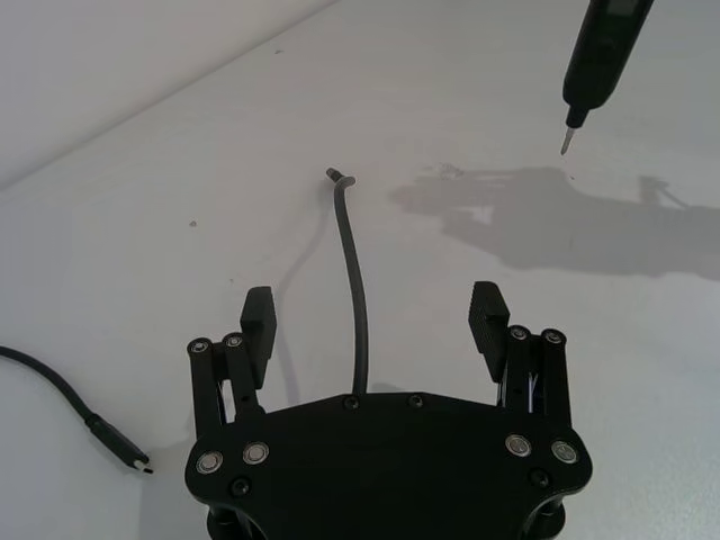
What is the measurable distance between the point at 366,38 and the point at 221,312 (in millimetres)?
400

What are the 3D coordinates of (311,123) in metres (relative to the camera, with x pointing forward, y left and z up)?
(0.377, 0.043, 0.119)

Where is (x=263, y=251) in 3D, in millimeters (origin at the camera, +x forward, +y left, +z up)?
(271, 60, 7)

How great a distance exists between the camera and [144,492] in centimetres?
17.7

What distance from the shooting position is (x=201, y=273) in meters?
0.257

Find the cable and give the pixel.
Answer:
(358, 282)

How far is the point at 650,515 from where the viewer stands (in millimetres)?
172

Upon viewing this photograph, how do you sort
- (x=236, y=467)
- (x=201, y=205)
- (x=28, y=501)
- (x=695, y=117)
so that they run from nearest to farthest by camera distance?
1. (x=236, y=467)
2. (x=28, y=501)
3. (x=201, y=205)
4. (x=695, y=117)

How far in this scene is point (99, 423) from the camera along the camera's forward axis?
0.625ft

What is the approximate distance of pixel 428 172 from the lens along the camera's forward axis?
33.4 cm

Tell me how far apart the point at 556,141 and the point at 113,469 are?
35.9 cm

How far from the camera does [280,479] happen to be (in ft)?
0.307

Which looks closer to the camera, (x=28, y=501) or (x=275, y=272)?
(x=28, y=501)

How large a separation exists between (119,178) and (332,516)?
1.003ft

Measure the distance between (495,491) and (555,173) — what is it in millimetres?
281

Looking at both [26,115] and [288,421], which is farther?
[26,115]

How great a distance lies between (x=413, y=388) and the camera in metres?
0.214

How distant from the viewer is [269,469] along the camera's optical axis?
9.6 centimetres
